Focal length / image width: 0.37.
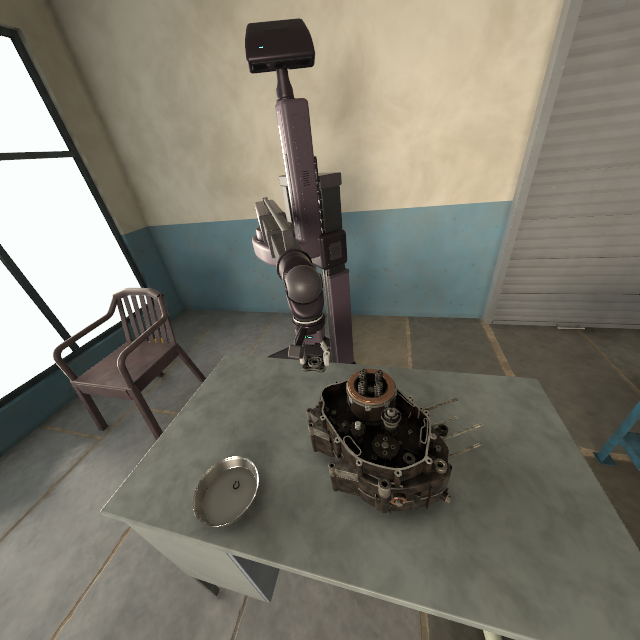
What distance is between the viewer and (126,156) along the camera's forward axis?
7.752 feet

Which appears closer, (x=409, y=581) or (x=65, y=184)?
(x=409, y=581)

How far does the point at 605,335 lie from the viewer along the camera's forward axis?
2045mm

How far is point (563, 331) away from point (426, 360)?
117.9 centimetres

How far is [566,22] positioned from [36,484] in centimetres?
383.4

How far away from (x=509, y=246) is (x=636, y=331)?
48.30 inches

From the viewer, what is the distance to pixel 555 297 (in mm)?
2091

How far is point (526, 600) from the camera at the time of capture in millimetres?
442

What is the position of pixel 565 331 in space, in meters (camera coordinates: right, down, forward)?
(1.991, 0.093, 2.135)

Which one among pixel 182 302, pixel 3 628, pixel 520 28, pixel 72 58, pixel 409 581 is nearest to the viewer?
pixel 409 581

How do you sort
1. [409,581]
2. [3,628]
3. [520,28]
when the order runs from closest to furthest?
[409,581], [3,628], [520,28]

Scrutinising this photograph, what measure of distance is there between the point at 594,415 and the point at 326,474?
1.787 m

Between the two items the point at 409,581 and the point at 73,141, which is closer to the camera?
the point at 409,581

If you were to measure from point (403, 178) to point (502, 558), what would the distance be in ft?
6.938

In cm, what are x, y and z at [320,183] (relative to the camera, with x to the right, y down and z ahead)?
(0.2, -56.5, 108.9)

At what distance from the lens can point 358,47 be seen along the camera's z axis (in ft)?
5.365

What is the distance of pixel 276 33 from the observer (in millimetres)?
821

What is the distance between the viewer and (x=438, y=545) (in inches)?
20.22

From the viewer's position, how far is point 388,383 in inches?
24.14

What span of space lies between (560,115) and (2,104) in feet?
11.611

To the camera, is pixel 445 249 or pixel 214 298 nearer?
pixel 445 249

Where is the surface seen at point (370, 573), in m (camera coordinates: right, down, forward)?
(0.094, 0.473, 0.491)

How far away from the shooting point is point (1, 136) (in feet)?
5.699
